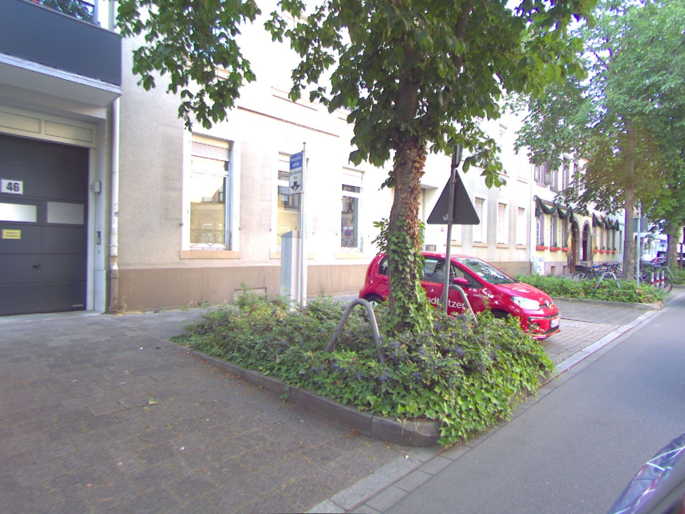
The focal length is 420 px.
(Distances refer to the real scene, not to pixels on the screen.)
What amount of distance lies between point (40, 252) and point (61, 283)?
0.67 meters

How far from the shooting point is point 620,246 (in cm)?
4000

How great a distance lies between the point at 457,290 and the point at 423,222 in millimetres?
2696

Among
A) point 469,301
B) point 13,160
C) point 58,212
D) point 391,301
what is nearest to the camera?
point 391,301

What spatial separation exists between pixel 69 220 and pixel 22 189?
895 mm

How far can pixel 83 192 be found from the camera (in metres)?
7.89

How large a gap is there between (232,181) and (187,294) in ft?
8.94

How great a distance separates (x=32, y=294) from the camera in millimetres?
7321

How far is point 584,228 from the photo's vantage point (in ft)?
104

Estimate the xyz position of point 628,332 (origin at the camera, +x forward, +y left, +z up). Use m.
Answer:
(8.62, -5.55, -1.41)

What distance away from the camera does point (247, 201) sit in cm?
998

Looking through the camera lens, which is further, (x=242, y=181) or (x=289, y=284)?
(x=242, y=181)

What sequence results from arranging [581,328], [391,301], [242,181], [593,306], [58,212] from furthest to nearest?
[593,306] > [242,181] > [581,328] > [58,212] > [391,301]

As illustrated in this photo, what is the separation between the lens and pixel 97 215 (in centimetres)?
785

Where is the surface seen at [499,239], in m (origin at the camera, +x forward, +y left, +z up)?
(20.63, -7.42, 0.79)

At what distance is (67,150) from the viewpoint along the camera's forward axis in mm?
7674

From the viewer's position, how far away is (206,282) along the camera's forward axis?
9.15m

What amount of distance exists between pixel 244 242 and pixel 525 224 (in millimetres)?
18273

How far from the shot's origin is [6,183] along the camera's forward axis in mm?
7017

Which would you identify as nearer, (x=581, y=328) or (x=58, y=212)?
(x=58, y=212)

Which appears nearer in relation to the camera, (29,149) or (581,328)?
(29,149)

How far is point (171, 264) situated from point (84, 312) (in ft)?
5.86

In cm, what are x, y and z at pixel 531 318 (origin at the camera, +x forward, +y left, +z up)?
(664, -286, -89)
